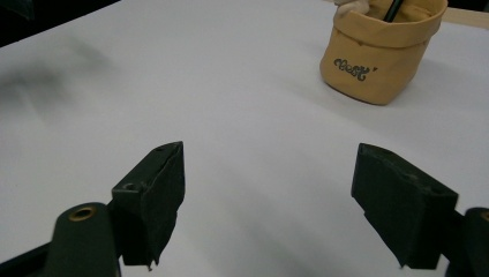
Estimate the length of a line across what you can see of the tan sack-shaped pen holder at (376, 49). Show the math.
Physical size ~ 7.4 cm
Edge pixels: (333, 26), (421, 57)
Apparent size = sqrt((421 - 333)**2 + (57 - 26)**2) = 93 px
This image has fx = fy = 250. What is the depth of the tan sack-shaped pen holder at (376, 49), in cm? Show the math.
Depth = focal length * physical size / apparent size = 250 * 7.4 / 93 = 19.9 cm
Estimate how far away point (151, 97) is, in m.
0.288
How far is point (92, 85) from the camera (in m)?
0.324
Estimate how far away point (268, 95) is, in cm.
26.1
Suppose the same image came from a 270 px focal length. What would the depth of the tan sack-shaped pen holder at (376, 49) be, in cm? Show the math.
Depth = focal length * physical size / apparent size = 270 * 7.4 / 93 = 21.5 cm
